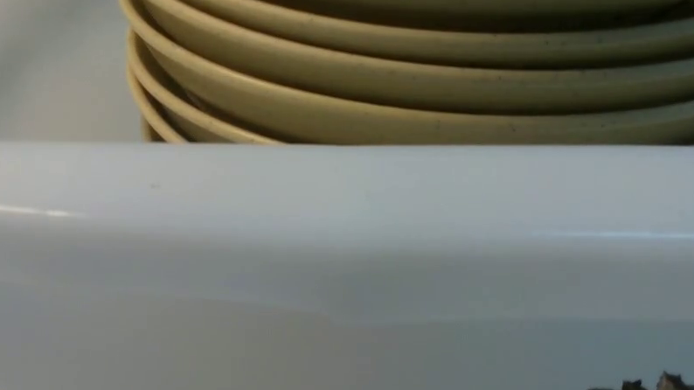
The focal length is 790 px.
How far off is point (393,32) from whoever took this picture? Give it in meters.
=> 0.178 m
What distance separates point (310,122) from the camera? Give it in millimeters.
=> 197 mm
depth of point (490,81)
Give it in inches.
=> 7.1 in
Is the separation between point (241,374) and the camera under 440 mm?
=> Yes
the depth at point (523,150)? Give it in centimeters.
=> 15.1 cm
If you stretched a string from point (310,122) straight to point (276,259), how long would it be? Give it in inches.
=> 2.6 in
